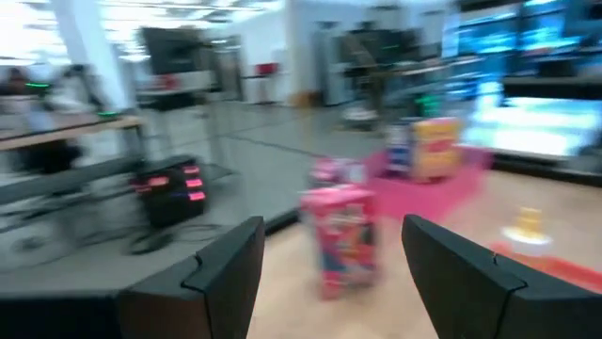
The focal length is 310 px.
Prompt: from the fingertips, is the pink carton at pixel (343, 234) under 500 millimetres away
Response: yes

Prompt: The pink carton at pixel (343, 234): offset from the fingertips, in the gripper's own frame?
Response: right 34 millimetres, down 124 millimetres, forward 197 millimetres

